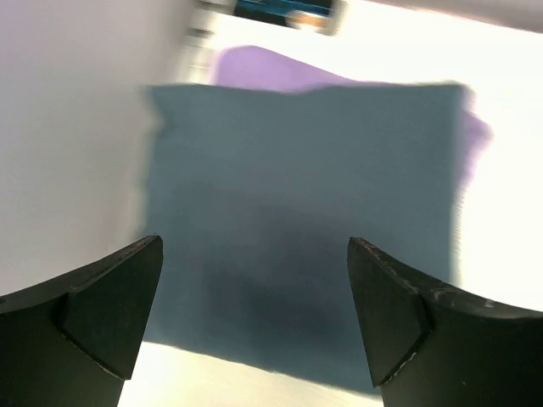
Prompt: how far between pixel 393,352 and pixel 196,208
[cm]
Response: 21.6 cm.

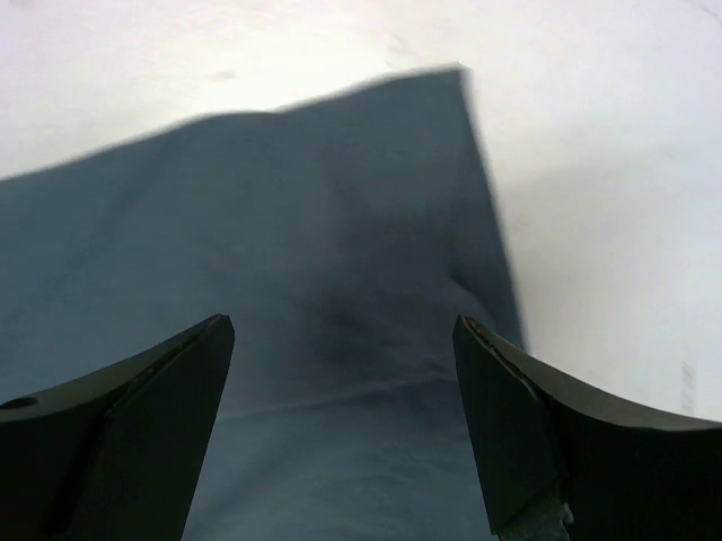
Prompt: how far between pixel 216,388 and pixel 325,428
[cm]
Response: 11.8 cm.

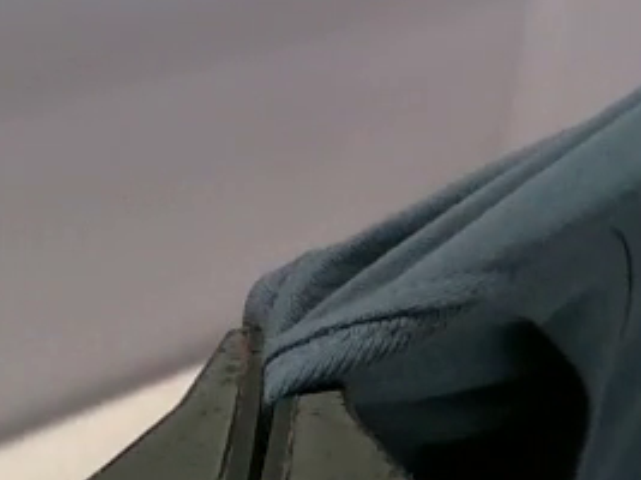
Prompt: how far between pixel 234,133 and pixel 133,354
[cm]
Response: 23.4 cm.

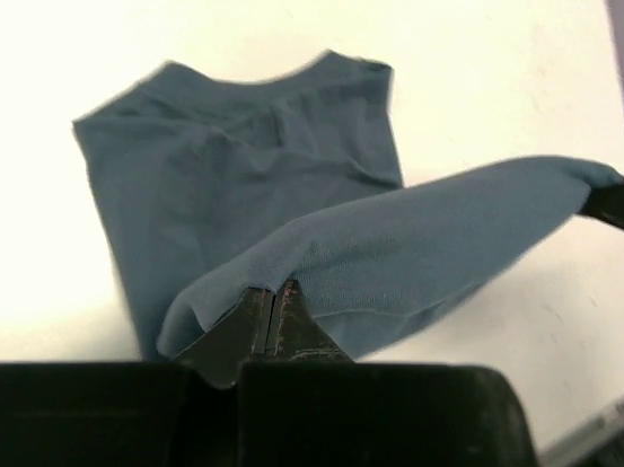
Prompt: how far between pixel 69,413 and pixel 146,332
[cm]
Response: 27.4 cm.

